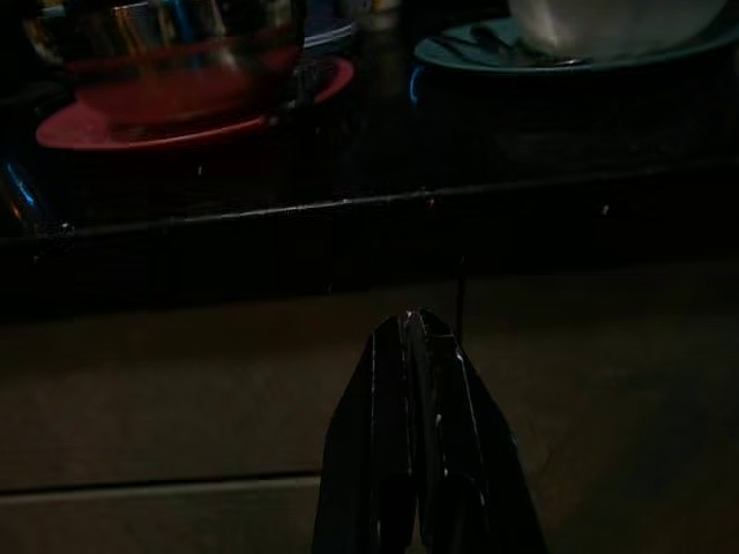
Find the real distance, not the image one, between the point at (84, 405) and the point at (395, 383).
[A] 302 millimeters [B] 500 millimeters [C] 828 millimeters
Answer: [A] 302 millimeters
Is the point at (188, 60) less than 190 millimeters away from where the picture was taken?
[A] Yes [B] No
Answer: [B] No
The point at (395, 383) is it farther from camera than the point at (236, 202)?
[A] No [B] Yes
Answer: [A] No
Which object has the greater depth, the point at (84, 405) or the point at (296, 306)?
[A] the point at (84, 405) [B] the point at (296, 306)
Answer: [A] the point at (84, 405)
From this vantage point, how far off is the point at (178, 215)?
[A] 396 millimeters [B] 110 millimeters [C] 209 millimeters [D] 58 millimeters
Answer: [C] 209 millimeters
